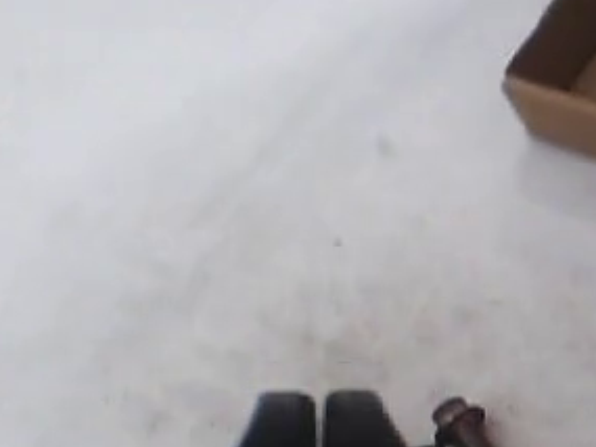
The surface at (325,74) vs the surface at (285,362), which is nearer the lens? -> The surface at (285,362).
Give me the depth of the surface at (517,84). (Unit: inches) -> 16.4 inches.
is the surface at (344,55) further away than 8.4 inches from cam -> Yes.
Camera-to-surface at (218,266) range (inches)? -> 18.9 inches.
the surface at (461,26) further than 10 inches from cam -> Yes.
is the surface at (63,178) further away than 10 inches from cam -> Yes.
Compute the norm of the vector from the surface at (285,362) to the surface at (344,55). (Unit: inches) -> 6.9 inches.
